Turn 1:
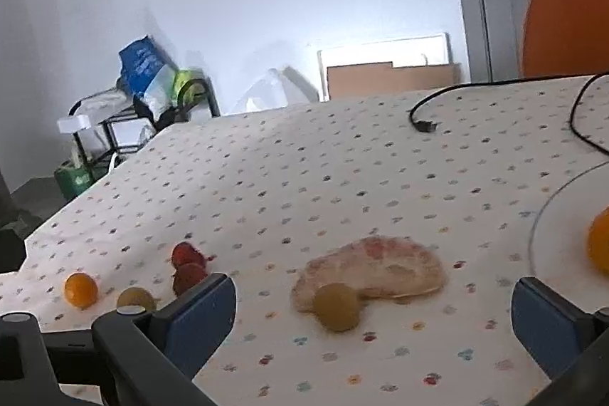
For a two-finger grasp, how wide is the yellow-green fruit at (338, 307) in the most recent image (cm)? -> I'd say 2.8 centimeters.
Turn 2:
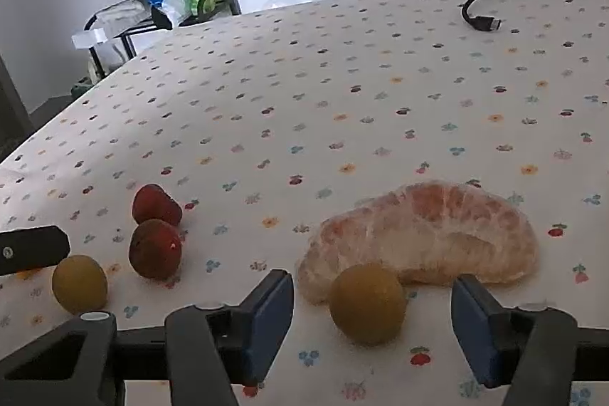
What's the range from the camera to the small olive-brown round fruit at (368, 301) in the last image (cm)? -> Close to 16.6 centimeters.
